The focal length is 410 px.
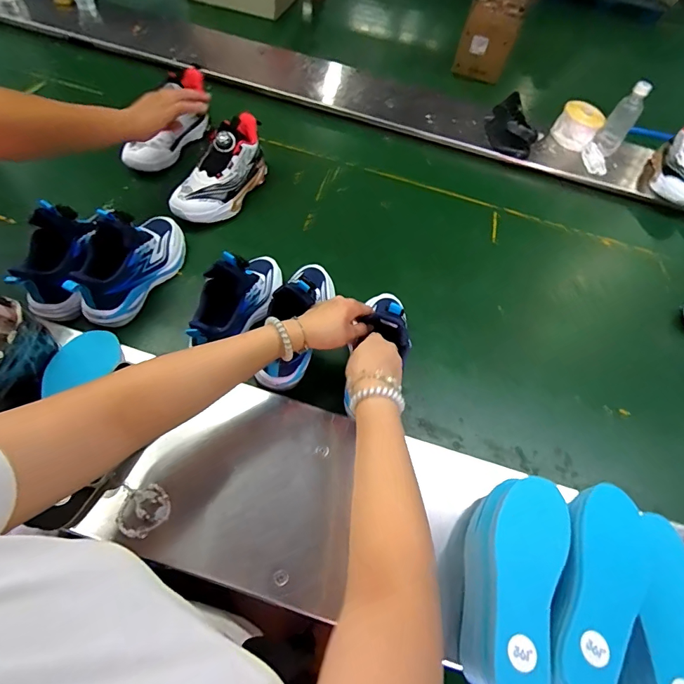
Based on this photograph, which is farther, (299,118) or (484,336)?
(299,118)

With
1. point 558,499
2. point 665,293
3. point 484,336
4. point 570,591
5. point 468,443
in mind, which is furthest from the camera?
point 665,293

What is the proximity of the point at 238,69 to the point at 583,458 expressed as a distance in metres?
1.244

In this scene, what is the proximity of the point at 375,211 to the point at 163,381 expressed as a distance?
2.080ft

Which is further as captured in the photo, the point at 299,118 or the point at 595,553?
the point at 299,118

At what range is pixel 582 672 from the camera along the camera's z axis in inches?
14.51

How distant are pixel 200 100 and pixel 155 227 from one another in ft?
0.767

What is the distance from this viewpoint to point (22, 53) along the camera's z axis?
3.449ft

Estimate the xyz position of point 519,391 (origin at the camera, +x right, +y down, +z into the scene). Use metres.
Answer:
(0.293, 0.082, 0.677)

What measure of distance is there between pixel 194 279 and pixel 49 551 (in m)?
0.496

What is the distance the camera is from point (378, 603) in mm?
313

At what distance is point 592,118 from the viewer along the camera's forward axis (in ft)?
3.334

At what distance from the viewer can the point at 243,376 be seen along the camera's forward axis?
47.9cm

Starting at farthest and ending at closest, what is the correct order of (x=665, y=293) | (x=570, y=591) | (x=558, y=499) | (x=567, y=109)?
(x=567, y=109)
(x=665, y=293)
(x=558, y=499)
(x=570, y=591)

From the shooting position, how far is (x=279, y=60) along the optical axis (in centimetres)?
113.3

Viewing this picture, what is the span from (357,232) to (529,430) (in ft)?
1.674

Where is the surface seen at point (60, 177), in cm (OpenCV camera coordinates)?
(-66.5, -38.8, 96.5)

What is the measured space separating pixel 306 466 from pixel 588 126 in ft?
3.521

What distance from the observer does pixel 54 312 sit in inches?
23.92

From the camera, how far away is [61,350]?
0.538 meters

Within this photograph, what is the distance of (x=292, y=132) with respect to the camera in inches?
41.26

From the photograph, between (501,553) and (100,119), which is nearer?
(501,553)

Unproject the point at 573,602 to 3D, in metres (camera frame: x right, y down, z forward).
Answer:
(0.227, 0.256, 0.401)
